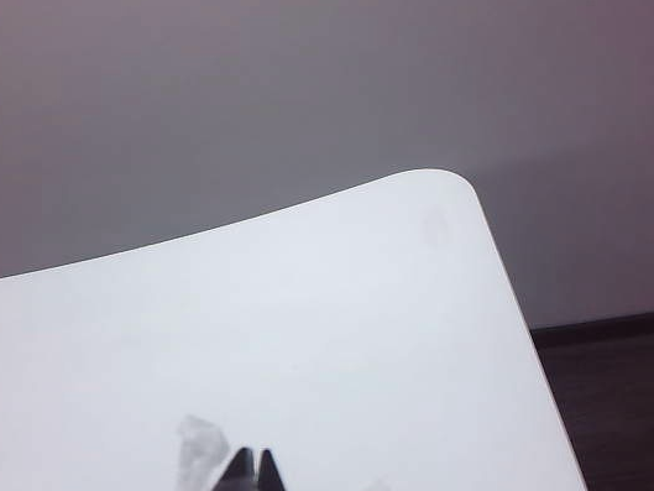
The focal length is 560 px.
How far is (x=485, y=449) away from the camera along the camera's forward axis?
0.28 m

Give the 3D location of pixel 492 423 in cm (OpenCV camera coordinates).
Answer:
(8.5, 9.1, 29.4)

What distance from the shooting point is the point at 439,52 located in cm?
74.0

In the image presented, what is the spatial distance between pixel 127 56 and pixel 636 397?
1064 millimetres

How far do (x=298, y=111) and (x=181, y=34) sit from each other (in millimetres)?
185

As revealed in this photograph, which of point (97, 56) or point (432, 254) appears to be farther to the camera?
point (97, 56)

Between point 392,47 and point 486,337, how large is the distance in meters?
0.50

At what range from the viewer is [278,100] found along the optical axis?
2.545ft

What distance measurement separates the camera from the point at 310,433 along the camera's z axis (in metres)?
0.32

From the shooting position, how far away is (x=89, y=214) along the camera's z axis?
90.4 centimetres

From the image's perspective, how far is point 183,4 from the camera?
682 mm

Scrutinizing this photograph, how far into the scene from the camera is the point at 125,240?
0.95 m

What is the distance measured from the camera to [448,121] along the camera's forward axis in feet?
2.66

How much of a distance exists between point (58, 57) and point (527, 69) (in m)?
0.62

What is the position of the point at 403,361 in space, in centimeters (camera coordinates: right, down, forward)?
(4.6, 6.9, 33.8)

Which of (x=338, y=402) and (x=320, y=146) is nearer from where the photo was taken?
(x=338, y=402)

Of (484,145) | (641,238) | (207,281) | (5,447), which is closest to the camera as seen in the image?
(5,447)

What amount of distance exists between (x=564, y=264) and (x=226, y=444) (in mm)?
852

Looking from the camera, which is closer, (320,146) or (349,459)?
(349,459)

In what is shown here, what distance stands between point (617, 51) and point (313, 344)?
0.63 metres

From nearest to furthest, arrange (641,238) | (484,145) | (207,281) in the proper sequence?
(207,281) → (484,145) → (641,238)

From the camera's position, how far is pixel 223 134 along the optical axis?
0.81 m

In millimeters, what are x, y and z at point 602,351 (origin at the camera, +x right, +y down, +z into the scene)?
(564, 218, 1181)
